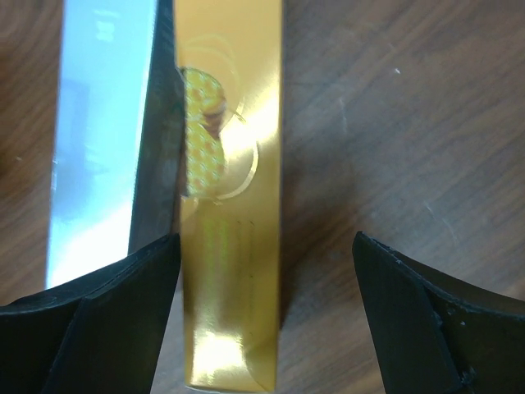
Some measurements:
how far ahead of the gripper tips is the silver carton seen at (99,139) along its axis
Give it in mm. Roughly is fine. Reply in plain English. 21 millimeters forward.
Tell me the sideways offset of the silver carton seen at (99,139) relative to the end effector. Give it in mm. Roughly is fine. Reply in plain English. About 68 millimeters left.
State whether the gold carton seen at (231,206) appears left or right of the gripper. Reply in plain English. I'm going with left.
